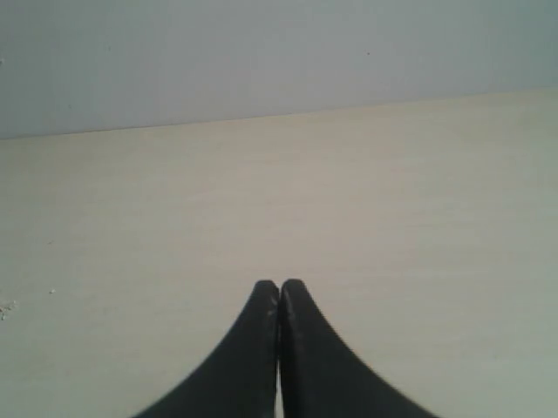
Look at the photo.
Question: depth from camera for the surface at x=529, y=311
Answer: 12.9 inches

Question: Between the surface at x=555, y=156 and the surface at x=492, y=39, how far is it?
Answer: 7.8 inches

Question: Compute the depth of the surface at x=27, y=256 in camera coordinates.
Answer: 17.6 inches

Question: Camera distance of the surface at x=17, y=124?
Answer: 27.5 inches

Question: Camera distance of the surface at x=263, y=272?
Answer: 15.3 inches

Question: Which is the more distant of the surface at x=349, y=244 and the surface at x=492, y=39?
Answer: The surface at x=492, y=39

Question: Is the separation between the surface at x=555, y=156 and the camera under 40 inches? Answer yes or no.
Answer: Yes

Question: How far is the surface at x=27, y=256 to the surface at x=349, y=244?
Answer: 12.9 inches

